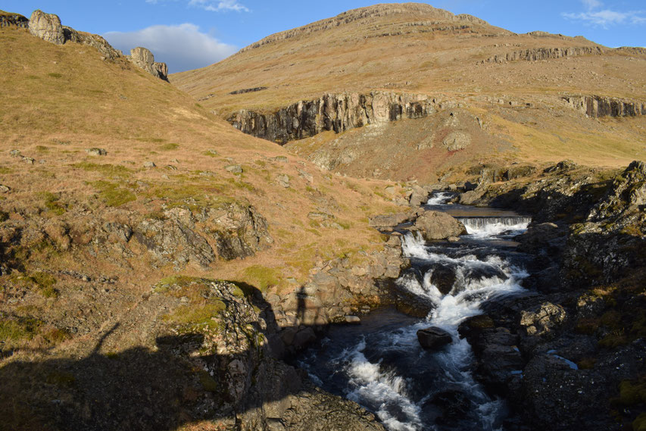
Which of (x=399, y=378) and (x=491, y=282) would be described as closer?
(x=399, y=378)

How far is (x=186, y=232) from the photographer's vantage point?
31.2m

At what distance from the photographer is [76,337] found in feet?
49.6

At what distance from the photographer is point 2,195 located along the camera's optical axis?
84.3ft

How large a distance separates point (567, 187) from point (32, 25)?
11316cm

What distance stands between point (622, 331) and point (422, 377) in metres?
11.5

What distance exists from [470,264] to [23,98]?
72.3 meters

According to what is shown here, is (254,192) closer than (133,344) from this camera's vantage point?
No

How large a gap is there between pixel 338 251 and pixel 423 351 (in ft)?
52.7

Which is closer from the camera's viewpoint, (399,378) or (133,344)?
(133,344)

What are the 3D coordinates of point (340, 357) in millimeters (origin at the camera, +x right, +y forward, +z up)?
(1319, 24656, -10780)

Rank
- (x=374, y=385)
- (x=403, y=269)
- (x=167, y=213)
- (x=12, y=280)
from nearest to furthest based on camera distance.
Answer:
(x=12, y=280), (x=374, y=385), (x=167, y=213), (x=403, y=269)

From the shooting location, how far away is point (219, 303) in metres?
17.6

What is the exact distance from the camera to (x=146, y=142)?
53688 mm

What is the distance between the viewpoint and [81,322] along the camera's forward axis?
16.5m

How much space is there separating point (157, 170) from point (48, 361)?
108ft

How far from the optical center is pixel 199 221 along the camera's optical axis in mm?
33125

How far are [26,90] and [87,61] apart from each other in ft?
69.1

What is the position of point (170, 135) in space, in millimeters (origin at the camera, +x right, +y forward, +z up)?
(-27506, 58844, 14369)

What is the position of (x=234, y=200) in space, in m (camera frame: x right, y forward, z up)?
(-10.27, 37.75, 1.76)

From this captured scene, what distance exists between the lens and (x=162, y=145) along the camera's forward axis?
5372cm

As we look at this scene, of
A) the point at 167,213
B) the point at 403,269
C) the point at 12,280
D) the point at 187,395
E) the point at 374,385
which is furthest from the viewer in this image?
the point at 403,269

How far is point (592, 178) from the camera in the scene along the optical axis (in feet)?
167
